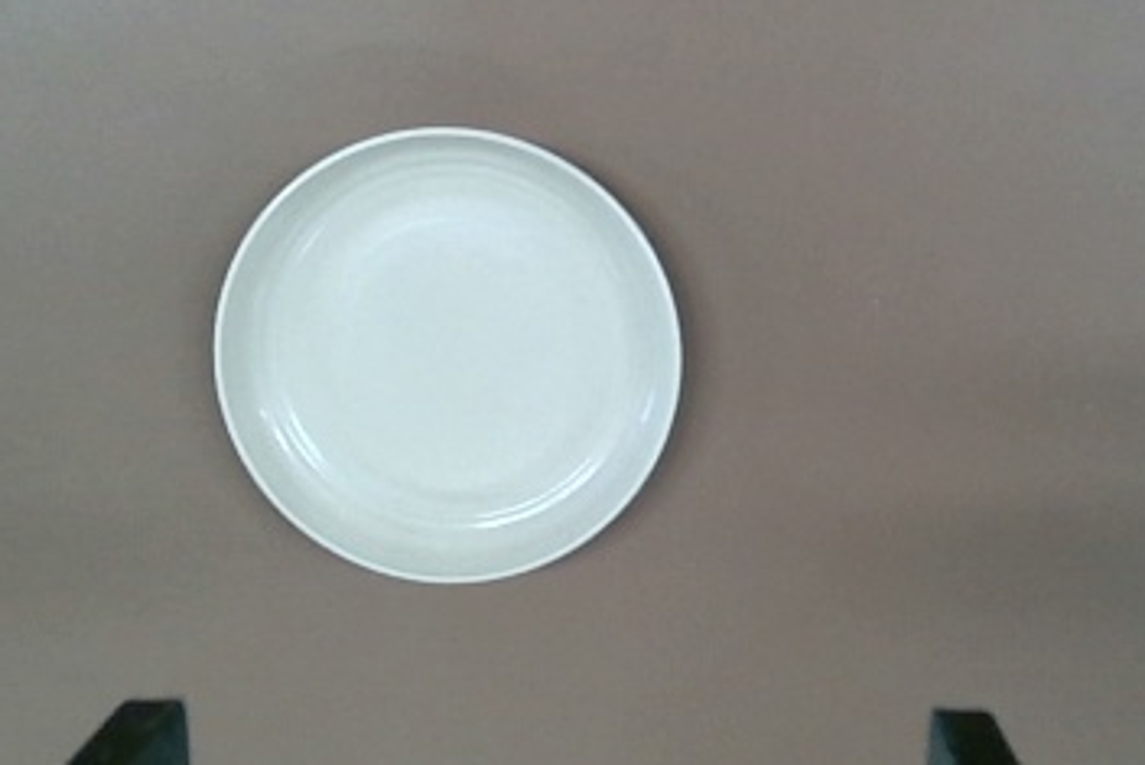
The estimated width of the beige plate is 20.2 cm.
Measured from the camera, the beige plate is 55.6 cm away.
